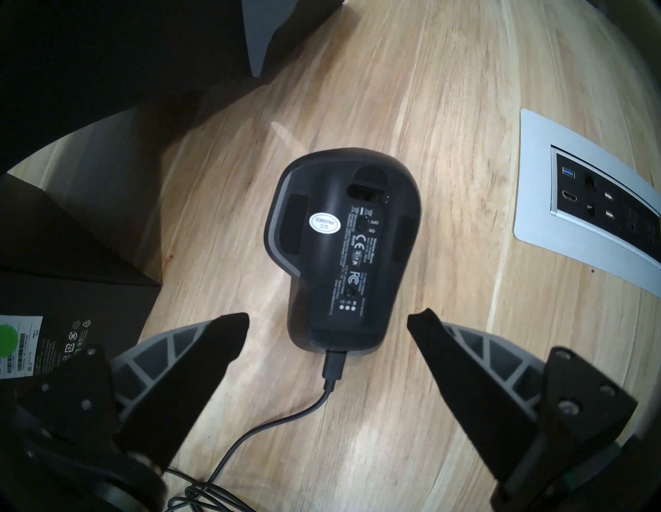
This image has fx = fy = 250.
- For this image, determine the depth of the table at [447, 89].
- roughly 19.1 cm
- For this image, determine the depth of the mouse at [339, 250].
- roughly 12.8 cm
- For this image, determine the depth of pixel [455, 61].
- roughly 19.7 cm
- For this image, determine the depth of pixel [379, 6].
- roughly 21.5 cm
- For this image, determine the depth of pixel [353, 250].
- roughly 12.9 cm
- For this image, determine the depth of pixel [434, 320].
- roughly 9.3 cm
